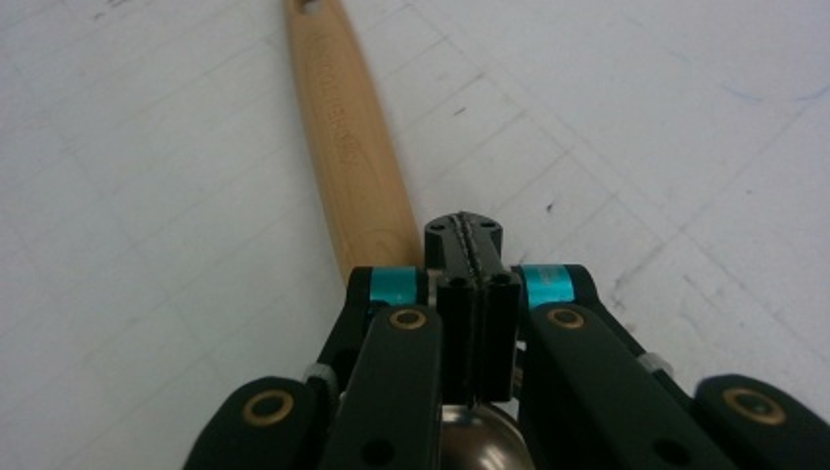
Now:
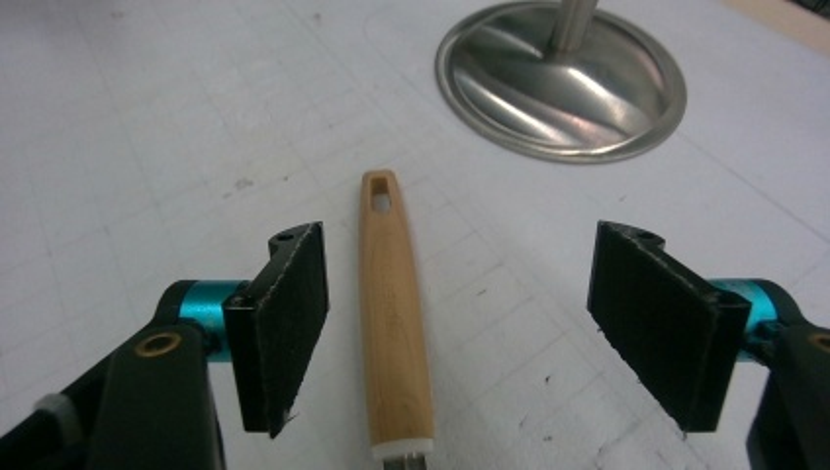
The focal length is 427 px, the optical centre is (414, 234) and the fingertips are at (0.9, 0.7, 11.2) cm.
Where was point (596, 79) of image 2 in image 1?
out of view
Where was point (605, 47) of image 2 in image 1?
out of view
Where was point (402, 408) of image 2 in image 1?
[376, 246]
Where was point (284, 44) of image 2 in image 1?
out of view
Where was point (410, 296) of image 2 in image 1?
[365, 110]
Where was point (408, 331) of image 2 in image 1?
[369, 154]
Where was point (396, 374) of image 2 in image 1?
[362, 206]
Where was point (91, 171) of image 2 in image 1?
out of view
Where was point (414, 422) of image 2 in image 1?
[393, 259]
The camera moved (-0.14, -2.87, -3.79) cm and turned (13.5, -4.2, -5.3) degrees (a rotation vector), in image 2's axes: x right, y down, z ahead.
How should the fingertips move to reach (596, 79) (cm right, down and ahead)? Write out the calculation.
Match in image 1: out of view, so can't triangulate
Depth ≈ 23.3 cm
Right of the camera = (x - centre x) × depth / focal length = (596 - 414) × 23.3 / 427 = 9.9 cm
Down from the camera = (y - centre y) × depth / focal length = (79 - 234) × 23.3 / 427 = -8.5 cm
Offset = (right, down, depth) - fingertips = (9.9, -8.5, 23.3) - (0.9, 0.7, 11.2) = (9.0, -9.2, 12.1) cm
Between the fingers? no
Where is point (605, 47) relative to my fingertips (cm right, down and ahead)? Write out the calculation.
Match in image 1: out of view, so can't triangulate
Depth ≈ 25.0 cm
Right of the camera = (x - centre x) × depth / focal length = (605 - 414) × 25.0 / 427 = 11.2 cm
Down from the camera = (y - centre y) × depth / focal length = (47 - 234) × 25.0 / 427 = -10.9 cm
Offset = (right, down, depth) - fingertips = (11.2, -10.9, 25.0) - (0.9, 0.7, 11.2) = (10.3, -11.6, 13.8) cm
Between the fingers? no
